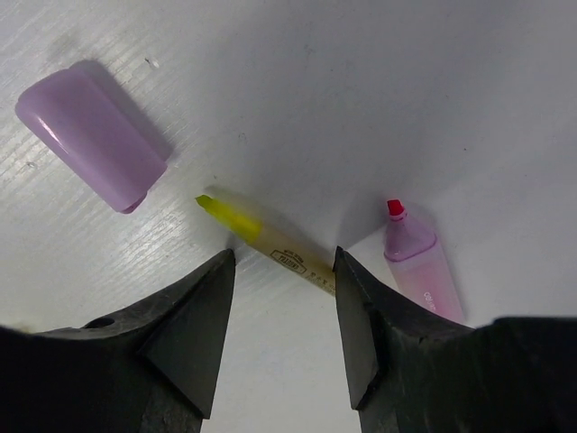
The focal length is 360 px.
From the pink pen at column 419, row 262, in which camera directions and by how much does the yellow pen at column 270, row 239 lie? Left/right, up/down, forward/back please.
(A) right 6cm / up 1cm / back 1cm (B) left 6cm / up 1cm / back 1cm
B

To reach the pink pen at column 419, row 262, does the purple pen cap at column 90, row 135 need to go left or right, judging by the image?
(A) left (B) right
B

Suppose the pink pen at column 419, row 262 doesn't move. Would the purple pen cap at column 90, row 135 have to travel farther from the camera or closer to the camera to reach it?
(A) closer (B) farther
B

Would a finger opening of 1.2cm be too small for the purple pen cap at column 90, row 135?
(A) Yes (B) No
A

Should the yellow pen at column 270, row 239 go down or up in the frame in order to reach the purple pen cap at column 90, row 135?
(A) down (B) up
B

